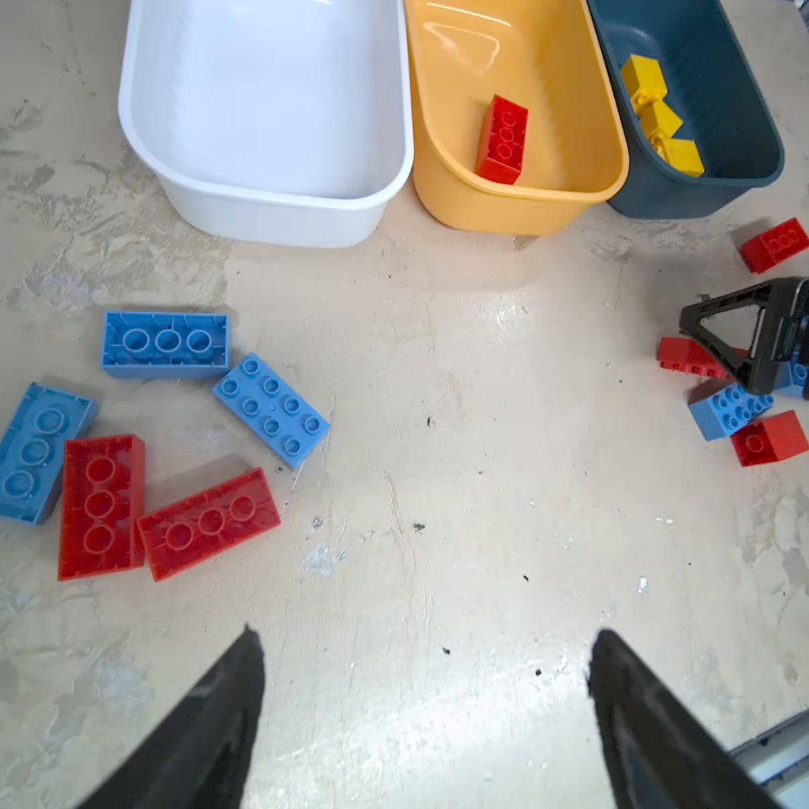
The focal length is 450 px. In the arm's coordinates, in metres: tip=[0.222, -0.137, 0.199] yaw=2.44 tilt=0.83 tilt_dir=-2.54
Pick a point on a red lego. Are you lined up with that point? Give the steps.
Red lego: at (206, 524)
Going straight down, the gripper lands at: (334, 590)
Gap right in the picture ≈ -0.070 m
Gap up in the picture ≈ 0.034 m
Picture right, in the arm's axes = (cos(yaw), sin(yaw)) = (cos(2.44), sin(2.44)) = (-0.764, 0.645)
Picture up, in the arm's axes = (-sin(yaw), cos(yaw)) = (-0.645, -0.764)
Move = gap right × picture right + gap up × picture up = -0.070 × (-0.764, 0.645) + 0.034 × (-0.645, -0.764) = (0.032, -0.071) m
Goal = tip + move = (0.222, -0.137) + (0.032, -0.071) = (0.254, -0.208) m
Length of the move = √(0.032² + (-0.071)²) = 0.078 m
Lined up (within 0.02 m)? 0.078 ≥ 0.02, so no
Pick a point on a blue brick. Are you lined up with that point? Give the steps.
Blue brick: at (17, 490)
Going straight down, the gripper lands at: (334, 590)
Gap right in the picture ≈ -0.161 m
Gap up in the picture ≈ 0.049 m
Picture right, in the arm's axes = (cos(yaw), sin(yaw)) = (cos(2.44), sin(2.44)) = (-0.764, 0.645)
Picture up, in the arm's axes = (-sin(yaw), cos(yaw)) = (-0.645, -0.764)
Move = gap right × picture right + gap up × picture up = -0.161 × (-0.764, 0.645) + 0.049 × (-0.645, -0.764) = (0.091, -0.141) m
Goal = tip + move = (0.222, -0.137) + (0.091, -0.141) = (0.313, -0.278) m
Length of the move = √(0.091² + (-0.141)²) = 0.168 m
Lined up (within 0.02 m)? 0.168 ≥ 0.02, so no
